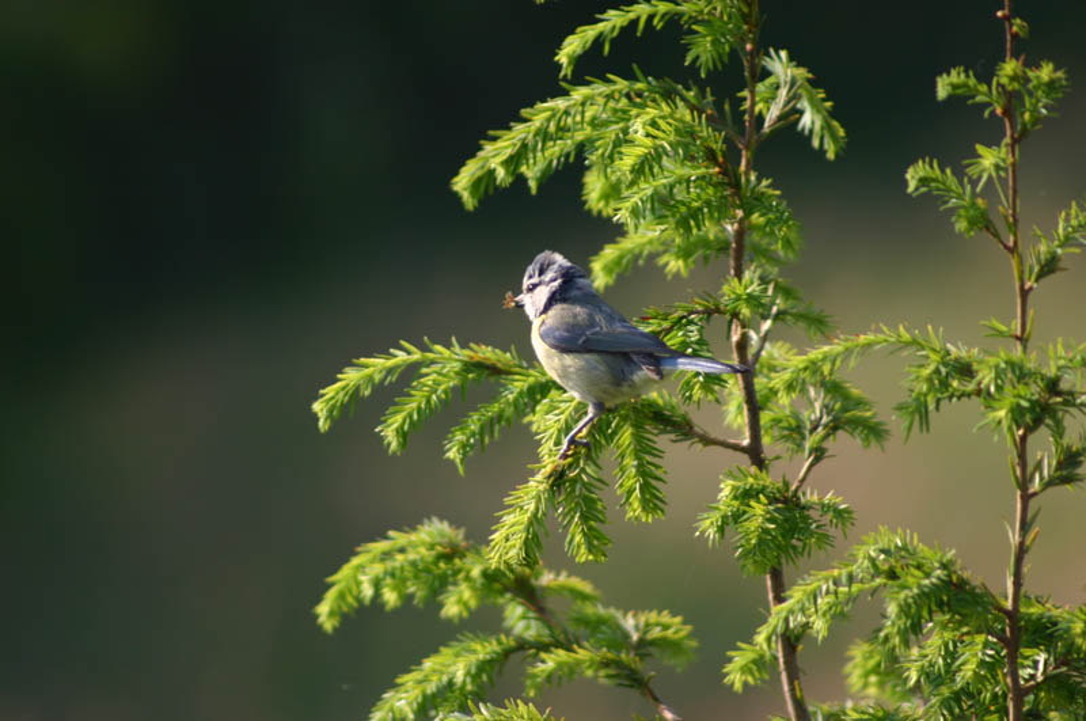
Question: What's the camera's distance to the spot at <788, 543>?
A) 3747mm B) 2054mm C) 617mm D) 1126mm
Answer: C

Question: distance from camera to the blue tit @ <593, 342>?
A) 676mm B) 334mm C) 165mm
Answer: A

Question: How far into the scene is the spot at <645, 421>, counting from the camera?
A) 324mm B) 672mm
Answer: B

